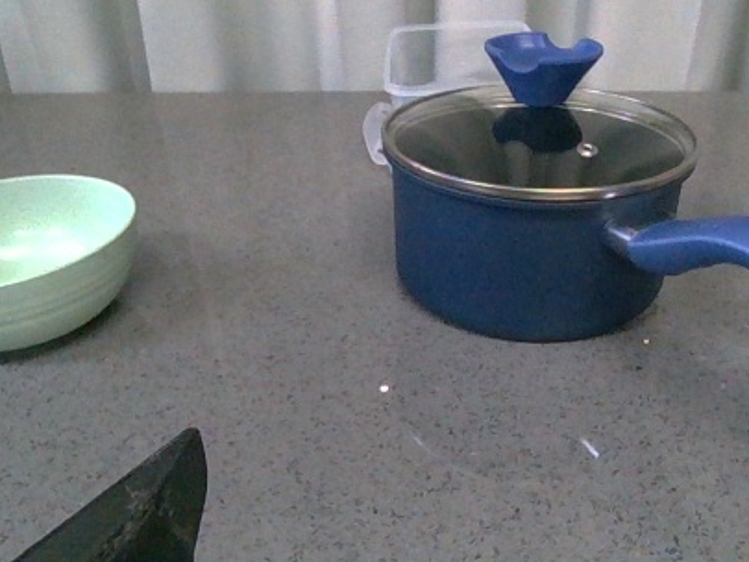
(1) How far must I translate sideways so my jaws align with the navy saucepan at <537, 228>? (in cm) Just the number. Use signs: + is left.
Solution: -3.8
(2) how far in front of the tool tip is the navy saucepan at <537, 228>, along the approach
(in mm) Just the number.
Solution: 234
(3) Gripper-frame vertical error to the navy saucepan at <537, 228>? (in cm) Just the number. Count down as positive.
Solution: 7.9
